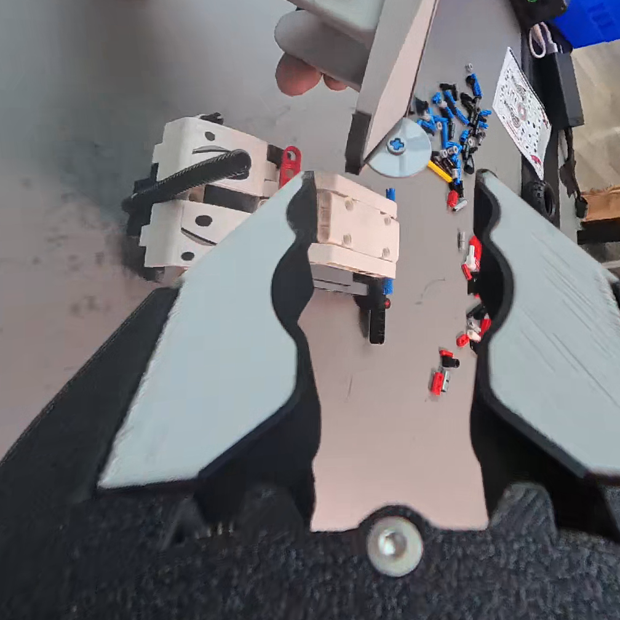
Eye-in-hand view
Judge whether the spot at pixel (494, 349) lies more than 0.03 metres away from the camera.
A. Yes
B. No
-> A
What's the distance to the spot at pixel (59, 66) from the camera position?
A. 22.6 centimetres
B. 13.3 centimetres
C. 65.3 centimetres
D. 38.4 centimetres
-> A
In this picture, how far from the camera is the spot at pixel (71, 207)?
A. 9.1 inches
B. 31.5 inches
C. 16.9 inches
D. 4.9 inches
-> A
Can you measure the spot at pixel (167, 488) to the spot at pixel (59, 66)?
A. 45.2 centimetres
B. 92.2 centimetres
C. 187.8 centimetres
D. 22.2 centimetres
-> D
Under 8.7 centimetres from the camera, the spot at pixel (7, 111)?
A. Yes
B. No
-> B
